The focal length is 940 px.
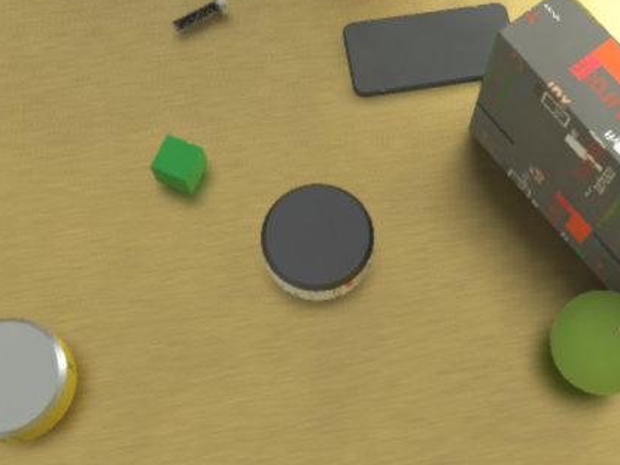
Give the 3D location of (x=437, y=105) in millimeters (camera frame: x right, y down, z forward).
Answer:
(106, -105, 770)

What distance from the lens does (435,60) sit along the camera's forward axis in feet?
2.538

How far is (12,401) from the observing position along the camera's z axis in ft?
2.201

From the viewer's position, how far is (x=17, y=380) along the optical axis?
675 millimetres

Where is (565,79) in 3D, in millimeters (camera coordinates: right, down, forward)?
(167, -100, 601)

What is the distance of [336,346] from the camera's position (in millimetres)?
710

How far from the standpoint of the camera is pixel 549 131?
638mm

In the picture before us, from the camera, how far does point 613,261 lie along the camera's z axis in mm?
677

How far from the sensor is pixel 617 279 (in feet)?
2.263

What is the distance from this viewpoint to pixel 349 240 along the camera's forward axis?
69.9 centimetres

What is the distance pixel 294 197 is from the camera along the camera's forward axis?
71.1cm

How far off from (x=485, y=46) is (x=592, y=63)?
0.596 feet

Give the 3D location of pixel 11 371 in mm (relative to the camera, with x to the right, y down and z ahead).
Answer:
(-207, 97, 677)
